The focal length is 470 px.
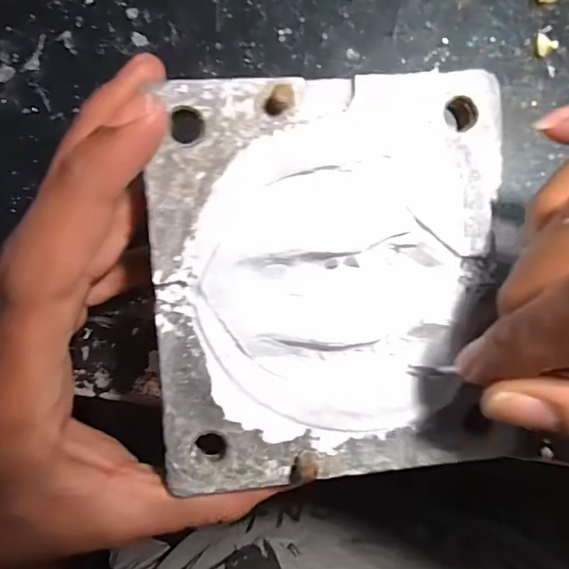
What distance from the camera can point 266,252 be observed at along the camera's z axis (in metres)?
0.145

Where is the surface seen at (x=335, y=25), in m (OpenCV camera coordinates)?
(0.023, -0.117, 0.206)

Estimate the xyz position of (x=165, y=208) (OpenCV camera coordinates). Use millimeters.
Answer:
(-36, -23, 142)

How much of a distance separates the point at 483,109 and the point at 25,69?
19.4 centimetres

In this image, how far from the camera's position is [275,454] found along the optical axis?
0.153 metres

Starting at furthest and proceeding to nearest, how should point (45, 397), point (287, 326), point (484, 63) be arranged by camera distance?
point (484, 63), point (287, 326), point (45, 397)

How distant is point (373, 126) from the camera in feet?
0.485

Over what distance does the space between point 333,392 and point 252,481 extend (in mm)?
38

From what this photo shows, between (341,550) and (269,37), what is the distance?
28.6 centimetres

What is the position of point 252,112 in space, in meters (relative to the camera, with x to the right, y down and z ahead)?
(-0.010, -0.052, 0.142)

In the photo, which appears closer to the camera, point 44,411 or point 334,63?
point 44,411

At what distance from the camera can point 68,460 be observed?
5.46 inches

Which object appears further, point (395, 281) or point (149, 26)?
point (149, 26)

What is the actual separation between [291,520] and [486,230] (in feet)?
0.805

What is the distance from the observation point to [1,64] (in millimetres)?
208

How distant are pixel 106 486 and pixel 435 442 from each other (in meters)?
0.105

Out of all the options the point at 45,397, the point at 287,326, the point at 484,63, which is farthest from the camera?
the point at 484,63

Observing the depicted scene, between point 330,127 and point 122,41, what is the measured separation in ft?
0.399

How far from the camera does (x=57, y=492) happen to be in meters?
0.143

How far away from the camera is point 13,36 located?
208mm

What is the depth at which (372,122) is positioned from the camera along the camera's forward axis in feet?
0.484

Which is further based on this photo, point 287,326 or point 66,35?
point 66,35

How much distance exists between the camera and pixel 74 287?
0.377 ft
